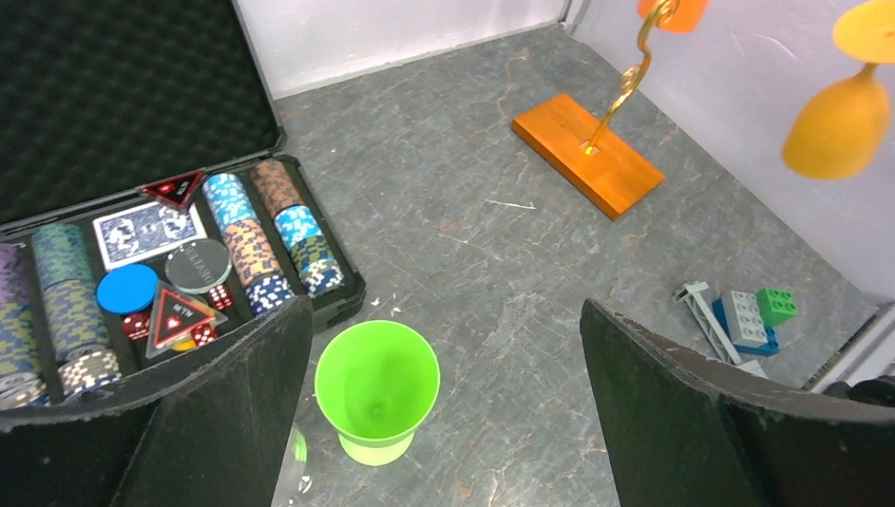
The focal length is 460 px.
<question>How far left/right must the TCP travel to sit in line with the green cup seen at (377, 377), in meters? A rough figure will do.</question>
<answer>Roughly 0.06 m to the left.</answer>
<question>Going 0.17 m along the direction the fingers point: short of the green cup seen at (377, 377) still? (Y/N)</question>
<answer>N</answer>
